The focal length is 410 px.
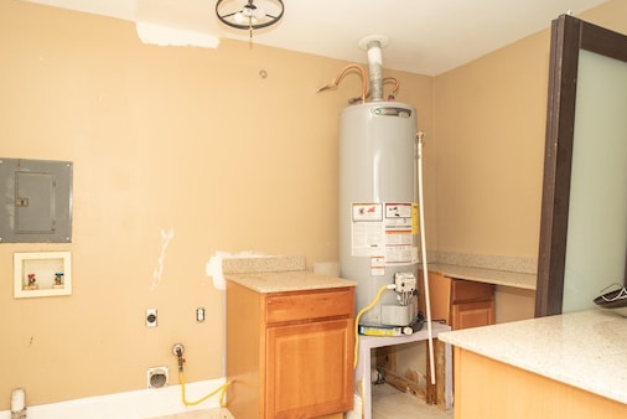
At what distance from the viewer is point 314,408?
2.19 metres

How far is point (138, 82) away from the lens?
2.43 m

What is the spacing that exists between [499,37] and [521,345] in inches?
92.7

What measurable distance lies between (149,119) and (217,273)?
40.8 inches

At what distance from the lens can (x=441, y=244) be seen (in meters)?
3.43

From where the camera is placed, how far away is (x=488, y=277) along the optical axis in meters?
2.61

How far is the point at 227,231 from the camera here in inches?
104

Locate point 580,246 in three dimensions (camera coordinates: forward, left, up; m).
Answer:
(1.62, -1.01, -0.14)

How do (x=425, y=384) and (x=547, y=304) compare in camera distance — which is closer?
(x=547, y=304)

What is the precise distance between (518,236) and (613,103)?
129 cm

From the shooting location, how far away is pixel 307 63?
2970mm

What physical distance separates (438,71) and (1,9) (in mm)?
2972

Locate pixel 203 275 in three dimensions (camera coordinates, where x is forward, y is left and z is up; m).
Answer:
(2.55, 0.70, -0.42)

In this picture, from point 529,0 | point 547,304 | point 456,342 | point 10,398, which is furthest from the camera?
point 529,0

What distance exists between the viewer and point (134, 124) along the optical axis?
241 centimetres

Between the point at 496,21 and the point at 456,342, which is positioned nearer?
the point at 456,342

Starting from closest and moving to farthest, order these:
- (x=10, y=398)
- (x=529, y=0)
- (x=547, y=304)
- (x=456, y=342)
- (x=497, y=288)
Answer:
(x=456, y=342) < (x=547, y=304) < (x=10, y=398) < (x=529, y=0) < (x=497, y=288)

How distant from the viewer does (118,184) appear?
7.72 feet

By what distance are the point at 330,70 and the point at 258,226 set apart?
50.2 inches

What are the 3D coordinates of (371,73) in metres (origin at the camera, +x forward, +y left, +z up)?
(2.71, -0.37, 0.87)

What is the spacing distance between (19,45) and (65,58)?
223mm

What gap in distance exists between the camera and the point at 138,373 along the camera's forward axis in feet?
7.68

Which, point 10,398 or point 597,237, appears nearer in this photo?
point 597,237
